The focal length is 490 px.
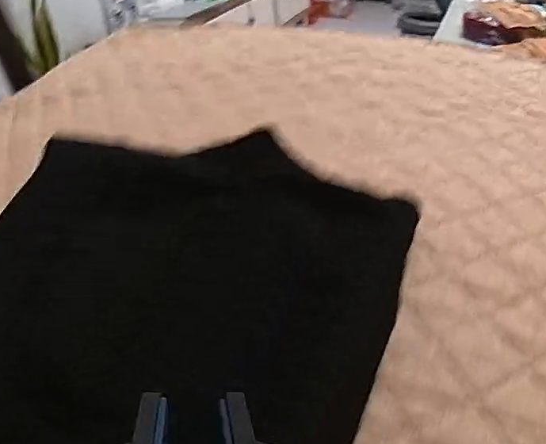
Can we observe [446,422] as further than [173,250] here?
No

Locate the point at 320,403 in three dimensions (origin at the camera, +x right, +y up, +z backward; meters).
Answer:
(0.017, -0.058, -0.151)

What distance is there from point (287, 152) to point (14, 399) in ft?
0.601

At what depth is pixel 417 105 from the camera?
1.198 ft

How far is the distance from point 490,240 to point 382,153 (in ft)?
0.321

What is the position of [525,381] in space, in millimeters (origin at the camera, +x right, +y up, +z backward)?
(106, -60, -175)

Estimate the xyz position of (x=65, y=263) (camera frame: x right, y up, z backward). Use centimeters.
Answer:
(-9.0, -1.7, -19.9)

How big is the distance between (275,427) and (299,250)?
0.250 ft

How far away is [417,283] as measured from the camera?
221 mm

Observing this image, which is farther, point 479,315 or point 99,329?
point 479,315

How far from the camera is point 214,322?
0.554ft

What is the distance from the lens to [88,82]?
0.473m

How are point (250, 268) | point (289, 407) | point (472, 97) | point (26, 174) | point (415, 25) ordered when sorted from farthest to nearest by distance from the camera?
1. point (415, 25)
2. point (472, 97)
3. point (26, 174)
4. point (250, 268)
5. point (289, 407)

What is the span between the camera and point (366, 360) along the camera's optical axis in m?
0.173

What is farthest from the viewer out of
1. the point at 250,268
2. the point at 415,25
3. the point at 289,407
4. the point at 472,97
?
the point at 415,25

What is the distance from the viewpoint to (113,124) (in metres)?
0.382

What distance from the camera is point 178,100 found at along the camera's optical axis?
1.330ft

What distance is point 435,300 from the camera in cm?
21.2

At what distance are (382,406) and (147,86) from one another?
0.370 metres

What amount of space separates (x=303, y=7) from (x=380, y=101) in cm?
275.4

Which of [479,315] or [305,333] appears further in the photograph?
[479,315]

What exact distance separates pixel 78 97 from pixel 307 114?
23.4 centimetres

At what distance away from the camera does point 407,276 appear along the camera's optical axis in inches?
8.86
